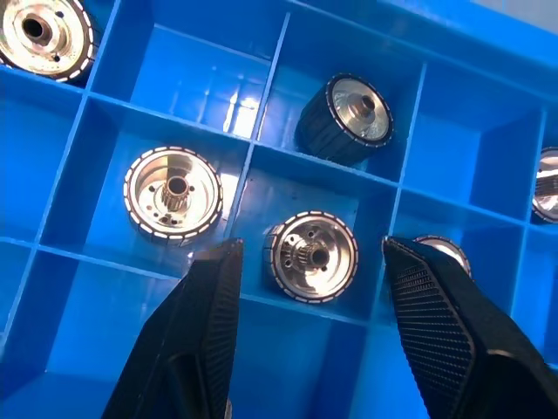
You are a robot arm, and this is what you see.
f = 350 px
the metal roller located at column 310, row 250 z distance from camera = 14.2 cm
the blue tray z distance from camera = 16.3 cm
spatial distance the blue tray located at column 207, row 78 to the metal roller located at column 310, row 250 = 9.4 cm
